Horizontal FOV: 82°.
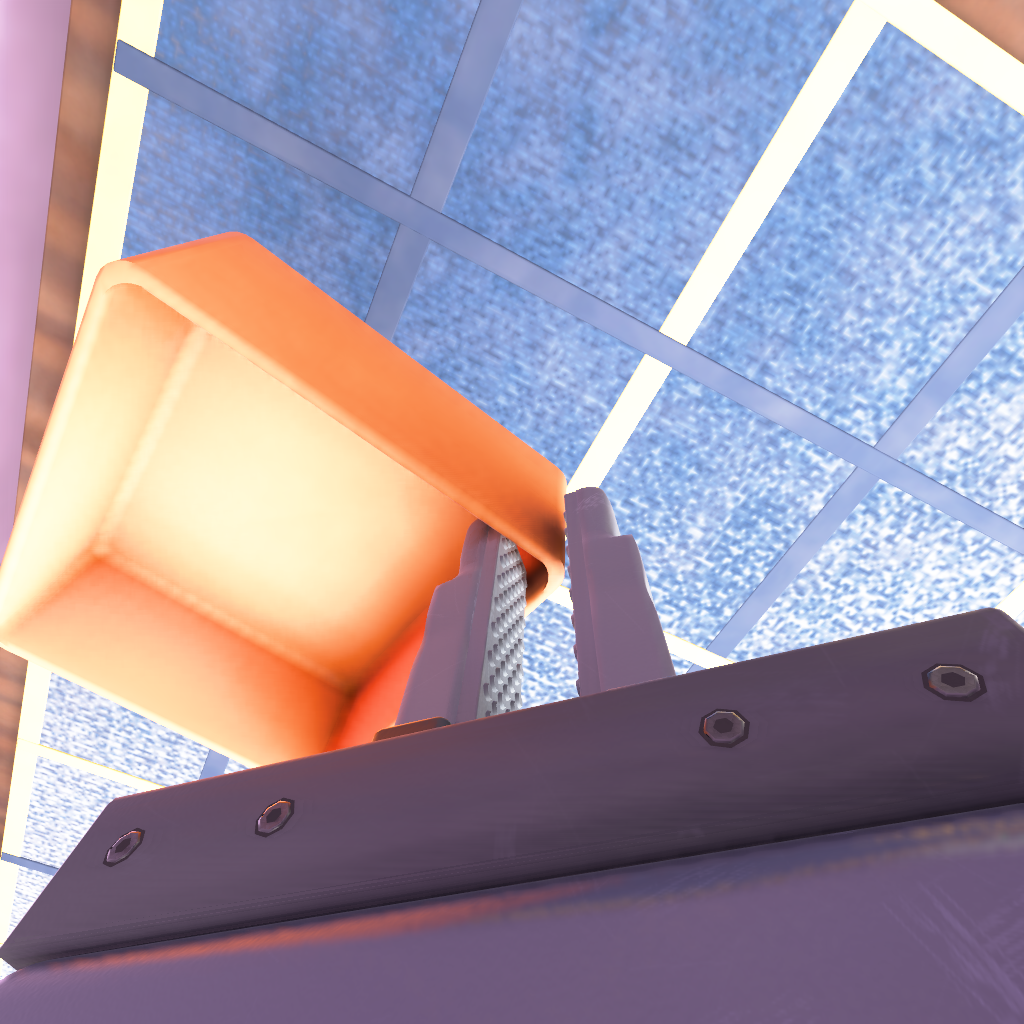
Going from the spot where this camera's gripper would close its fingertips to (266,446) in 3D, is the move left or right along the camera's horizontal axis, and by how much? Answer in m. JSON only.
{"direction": "left", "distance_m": 0.087}

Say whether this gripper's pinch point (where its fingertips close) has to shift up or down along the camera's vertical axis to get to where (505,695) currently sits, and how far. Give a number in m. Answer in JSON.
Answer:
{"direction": "down", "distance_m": 0.028}

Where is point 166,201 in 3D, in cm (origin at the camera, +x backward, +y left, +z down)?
(-30.0, 17.8, -16.0)

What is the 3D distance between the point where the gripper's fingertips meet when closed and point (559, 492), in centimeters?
1.8

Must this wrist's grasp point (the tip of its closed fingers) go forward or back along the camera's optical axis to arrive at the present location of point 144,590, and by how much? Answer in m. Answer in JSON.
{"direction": "forward", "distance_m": 0.061}

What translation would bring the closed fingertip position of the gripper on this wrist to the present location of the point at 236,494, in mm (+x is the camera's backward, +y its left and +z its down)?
(-41, 102, -12)

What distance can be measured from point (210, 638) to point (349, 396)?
13.9cm

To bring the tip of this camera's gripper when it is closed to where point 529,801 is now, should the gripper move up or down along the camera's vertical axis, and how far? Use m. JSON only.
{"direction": "down", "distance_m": 0.022}

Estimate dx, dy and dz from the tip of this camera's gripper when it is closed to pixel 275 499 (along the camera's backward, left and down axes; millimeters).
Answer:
(-41, 88, -10)

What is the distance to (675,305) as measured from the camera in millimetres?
311

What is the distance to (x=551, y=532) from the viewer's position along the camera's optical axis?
5.86 inches

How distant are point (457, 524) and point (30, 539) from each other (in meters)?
0.118

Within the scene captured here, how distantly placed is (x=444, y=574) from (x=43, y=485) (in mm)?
115

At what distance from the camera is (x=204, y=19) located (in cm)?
26.6

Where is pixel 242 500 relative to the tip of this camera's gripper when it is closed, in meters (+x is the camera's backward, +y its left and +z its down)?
(-0.042, 0.100, -0.010)

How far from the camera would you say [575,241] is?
30.0 centimetres

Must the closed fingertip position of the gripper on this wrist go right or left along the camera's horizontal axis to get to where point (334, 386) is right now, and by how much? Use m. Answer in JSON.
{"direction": "left", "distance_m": 0.048}

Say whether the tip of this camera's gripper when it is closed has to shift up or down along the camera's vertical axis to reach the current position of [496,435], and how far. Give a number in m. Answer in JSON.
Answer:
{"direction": "up", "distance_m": 0.028}

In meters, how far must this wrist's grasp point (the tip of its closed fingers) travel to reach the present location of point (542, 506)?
0.007

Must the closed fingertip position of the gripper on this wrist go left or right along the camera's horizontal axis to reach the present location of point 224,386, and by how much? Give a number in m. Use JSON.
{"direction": "left", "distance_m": 0.095}
